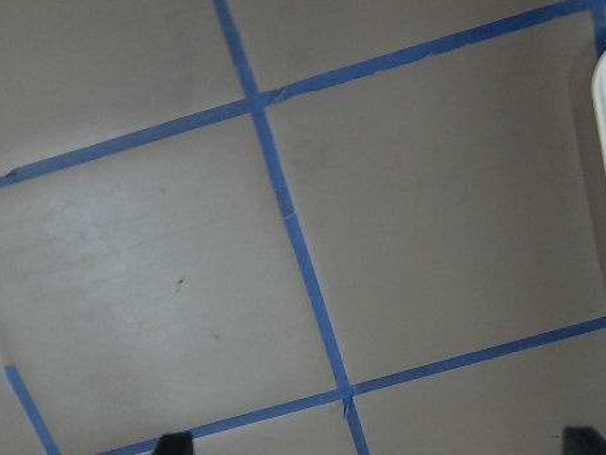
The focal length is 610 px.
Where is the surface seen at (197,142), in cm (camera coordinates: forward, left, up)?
(42.7, 7.4, 5.9)

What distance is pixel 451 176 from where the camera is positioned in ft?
1.416

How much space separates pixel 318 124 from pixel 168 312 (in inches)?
7.22

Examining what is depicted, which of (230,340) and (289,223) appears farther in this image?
(230,340)

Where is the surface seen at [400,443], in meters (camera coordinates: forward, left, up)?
(0.504, -0.082, -0.181)

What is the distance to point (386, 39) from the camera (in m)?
0.403

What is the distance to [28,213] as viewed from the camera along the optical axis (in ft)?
1.460

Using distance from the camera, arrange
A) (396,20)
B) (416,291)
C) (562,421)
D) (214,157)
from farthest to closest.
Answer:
(562,421) > (416,291) > (214,157) > (396,20)

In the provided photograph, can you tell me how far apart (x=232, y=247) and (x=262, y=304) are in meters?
0.051

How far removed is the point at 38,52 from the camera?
410 millimetres

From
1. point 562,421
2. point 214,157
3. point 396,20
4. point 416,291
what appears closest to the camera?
point 396,20

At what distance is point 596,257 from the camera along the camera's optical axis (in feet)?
1.474

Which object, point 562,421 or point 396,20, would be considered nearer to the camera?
point 396,20

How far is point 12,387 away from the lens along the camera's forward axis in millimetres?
492

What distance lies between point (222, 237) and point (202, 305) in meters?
0.057

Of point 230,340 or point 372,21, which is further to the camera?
point 230,340

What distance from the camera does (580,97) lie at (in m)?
0.412

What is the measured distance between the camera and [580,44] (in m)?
0.401

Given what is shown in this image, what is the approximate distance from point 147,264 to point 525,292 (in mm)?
287

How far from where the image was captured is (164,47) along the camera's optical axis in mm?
407

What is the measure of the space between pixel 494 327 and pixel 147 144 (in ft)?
0.967

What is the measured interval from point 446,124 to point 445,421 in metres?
0.245

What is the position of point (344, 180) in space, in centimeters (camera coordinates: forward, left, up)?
(43.4, -3.0, 3.4)
